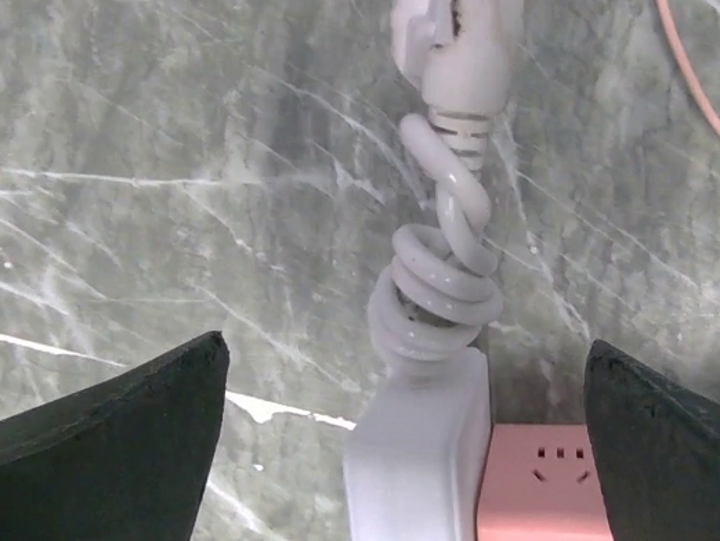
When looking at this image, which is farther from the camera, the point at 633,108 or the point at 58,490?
the point at 633,108

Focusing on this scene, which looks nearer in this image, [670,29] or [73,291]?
[670,29]

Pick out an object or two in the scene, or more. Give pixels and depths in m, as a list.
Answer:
- table (54, 109): 0.233 m

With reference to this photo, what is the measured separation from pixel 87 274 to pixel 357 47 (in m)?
0.135

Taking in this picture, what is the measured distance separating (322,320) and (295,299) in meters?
0.013

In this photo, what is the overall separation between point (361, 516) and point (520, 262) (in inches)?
4.09

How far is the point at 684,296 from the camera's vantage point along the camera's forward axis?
20.1 cm

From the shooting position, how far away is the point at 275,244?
22.7 centimetres

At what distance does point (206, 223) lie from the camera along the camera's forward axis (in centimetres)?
23.0

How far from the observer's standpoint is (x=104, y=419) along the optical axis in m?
0.096

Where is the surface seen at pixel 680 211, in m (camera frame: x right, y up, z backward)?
(0.111, 0.021, -0.196)

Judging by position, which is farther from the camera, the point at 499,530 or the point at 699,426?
the point at 499,530

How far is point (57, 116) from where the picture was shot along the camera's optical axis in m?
0.233

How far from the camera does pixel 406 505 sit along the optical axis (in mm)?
152

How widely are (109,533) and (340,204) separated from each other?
0.141 metres

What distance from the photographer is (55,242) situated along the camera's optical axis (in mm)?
244

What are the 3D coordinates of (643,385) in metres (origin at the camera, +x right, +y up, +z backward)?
(0.052, -0.021, -0.103)

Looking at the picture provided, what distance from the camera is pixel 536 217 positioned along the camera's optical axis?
0.206m
